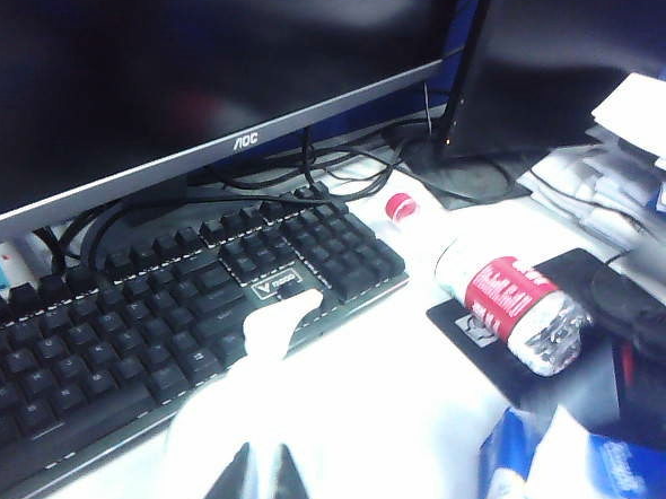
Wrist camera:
| L/R of the monitor near (95, 87) w.r.t. gripper | left |
| the monitor near (95, 87) depth along approach from the gripper tips (inches) | 8 |
| side offset from the fingertips to the keyboard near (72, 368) (inches) | left by 6 |
